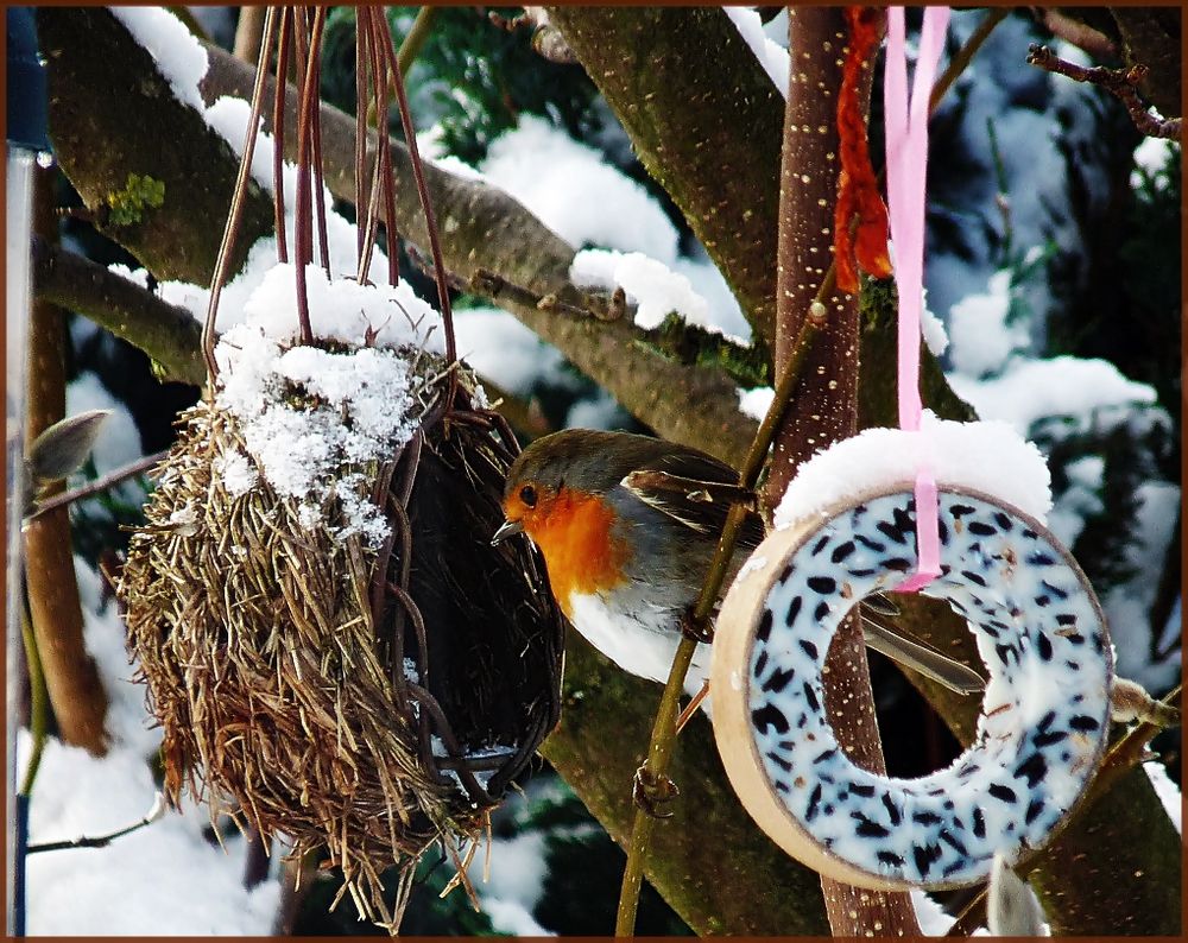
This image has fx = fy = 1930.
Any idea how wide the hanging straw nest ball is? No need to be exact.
~5 in
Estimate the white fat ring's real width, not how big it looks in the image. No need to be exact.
~4 in
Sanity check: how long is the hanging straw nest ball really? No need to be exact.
~7 in
